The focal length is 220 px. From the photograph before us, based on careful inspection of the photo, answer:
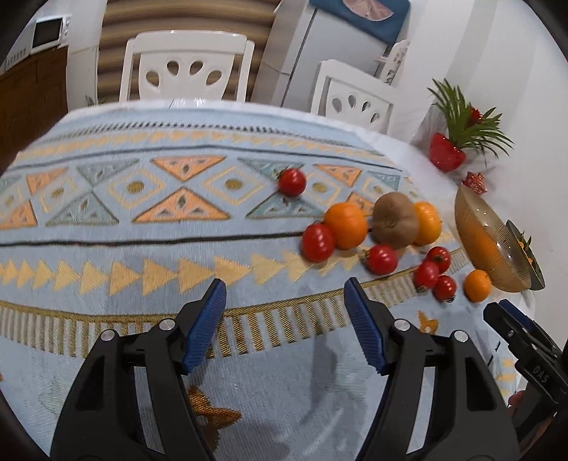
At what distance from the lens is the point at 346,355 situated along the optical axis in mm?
131

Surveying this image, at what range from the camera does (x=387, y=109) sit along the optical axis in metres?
0.673

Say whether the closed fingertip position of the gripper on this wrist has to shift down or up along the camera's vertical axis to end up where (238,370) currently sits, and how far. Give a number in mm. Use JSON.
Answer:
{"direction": "down", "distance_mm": 50}

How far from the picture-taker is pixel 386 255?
180mm

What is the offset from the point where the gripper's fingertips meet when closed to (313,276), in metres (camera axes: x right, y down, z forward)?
(0.024, 0.004, 0.039)

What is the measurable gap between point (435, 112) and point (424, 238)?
730 mm

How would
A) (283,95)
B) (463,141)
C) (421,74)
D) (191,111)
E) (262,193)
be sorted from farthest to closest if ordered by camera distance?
(283,95)
(421,74)
(463,141)
(191,111)
(262,193)

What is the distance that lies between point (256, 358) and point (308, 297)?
60 mm

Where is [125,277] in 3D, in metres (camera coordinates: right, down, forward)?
(-0.109, 0.035, 0.119)

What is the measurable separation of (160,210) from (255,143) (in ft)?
0.525

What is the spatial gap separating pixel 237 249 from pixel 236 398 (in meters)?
0.108

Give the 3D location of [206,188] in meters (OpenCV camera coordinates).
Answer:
(-0.074, -0.037, 0.198)

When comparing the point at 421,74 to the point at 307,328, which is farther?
the point at 421,74

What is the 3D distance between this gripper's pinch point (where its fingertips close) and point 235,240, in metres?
0.060

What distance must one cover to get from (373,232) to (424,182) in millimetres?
359

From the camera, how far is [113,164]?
7.07 inches

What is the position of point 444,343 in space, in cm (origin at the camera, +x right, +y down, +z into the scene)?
(6.6, 4.8, 6.2)

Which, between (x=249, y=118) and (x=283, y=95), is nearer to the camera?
(x=249, y=118)

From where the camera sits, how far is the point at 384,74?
707 millimetres

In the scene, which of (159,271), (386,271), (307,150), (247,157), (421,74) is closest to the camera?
(159,271)

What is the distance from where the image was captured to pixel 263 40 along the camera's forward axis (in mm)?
1154

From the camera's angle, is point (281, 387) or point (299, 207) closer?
point (281, 387)

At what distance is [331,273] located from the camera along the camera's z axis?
176 mm

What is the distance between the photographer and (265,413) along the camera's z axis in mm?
92

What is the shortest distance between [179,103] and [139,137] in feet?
0.684

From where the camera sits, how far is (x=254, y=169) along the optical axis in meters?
0.237

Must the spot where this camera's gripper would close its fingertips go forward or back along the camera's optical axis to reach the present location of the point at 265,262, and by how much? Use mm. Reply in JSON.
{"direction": "forward", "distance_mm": 35}
